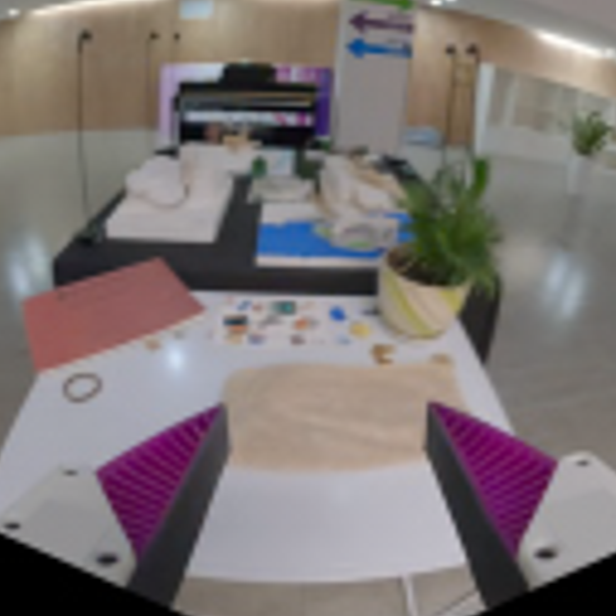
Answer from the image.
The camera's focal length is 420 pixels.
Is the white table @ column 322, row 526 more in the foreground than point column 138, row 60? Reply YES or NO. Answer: YES.
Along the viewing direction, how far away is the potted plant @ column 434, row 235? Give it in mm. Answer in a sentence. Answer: The potted plant @ column 434, row 235 sits 696 mm from the camera.
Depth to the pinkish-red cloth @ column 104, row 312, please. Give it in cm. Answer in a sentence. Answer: The pinkish-red cloth @ column 104, row 312 sits 81.0 cm from the camera.
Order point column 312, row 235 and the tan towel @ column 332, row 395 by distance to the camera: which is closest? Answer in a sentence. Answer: In the depth comparison of point column 312, row 235 and the tan towel @ column 332, row 395, the closer one is the tan towel @ column 332, row 395.
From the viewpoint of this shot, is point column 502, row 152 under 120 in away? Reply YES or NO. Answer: NO.
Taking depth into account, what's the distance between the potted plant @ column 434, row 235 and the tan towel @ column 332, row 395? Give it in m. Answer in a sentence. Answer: In the real scene, the potted plant @ column 434, row 235 and the tan towel @ column 332, row 395 are separated by 0.319 m, point to point.
